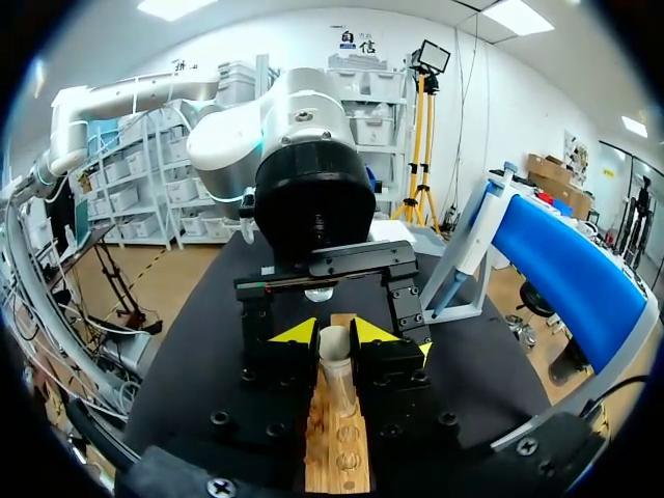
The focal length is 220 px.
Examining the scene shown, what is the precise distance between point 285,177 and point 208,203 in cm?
211.8

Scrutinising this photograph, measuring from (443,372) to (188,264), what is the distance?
223.2 cm

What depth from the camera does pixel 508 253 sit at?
188 millimetres

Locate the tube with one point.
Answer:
(335, 350)

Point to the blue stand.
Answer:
(564, 265)

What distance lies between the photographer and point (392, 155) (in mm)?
2065

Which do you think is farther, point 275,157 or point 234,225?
point 234,225

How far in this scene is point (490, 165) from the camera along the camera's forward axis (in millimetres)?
2148

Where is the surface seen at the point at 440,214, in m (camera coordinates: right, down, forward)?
(1.280, -0.353, 2.471)

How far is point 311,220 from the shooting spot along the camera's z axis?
11.5 centimetres

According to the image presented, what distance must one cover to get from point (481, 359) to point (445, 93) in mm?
2535

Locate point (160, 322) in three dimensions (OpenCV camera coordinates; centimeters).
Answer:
(-129.8, 58.4, 114.1)

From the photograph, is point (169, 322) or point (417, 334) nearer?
point (417, 334)

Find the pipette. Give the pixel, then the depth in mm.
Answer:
(478, 240), 214 mm

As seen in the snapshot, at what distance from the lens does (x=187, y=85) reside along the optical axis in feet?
1.11

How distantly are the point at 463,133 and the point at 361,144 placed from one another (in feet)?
4.65

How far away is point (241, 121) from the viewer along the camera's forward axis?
211 millimetres

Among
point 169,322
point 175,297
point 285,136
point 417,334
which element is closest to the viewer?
point 417,334

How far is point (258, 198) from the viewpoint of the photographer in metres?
0.10

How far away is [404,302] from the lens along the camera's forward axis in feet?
0.47
